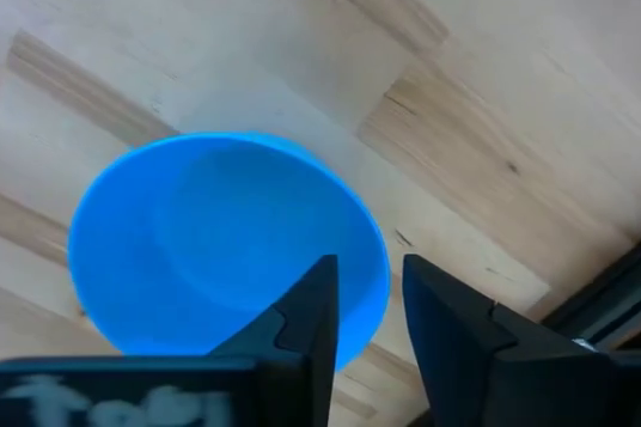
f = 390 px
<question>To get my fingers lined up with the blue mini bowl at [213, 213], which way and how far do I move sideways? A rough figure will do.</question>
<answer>3 inches left or so.</answer>
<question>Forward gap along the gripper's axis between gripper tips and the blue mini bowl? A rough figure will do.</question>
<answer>Around 3 inches to go.</answer>
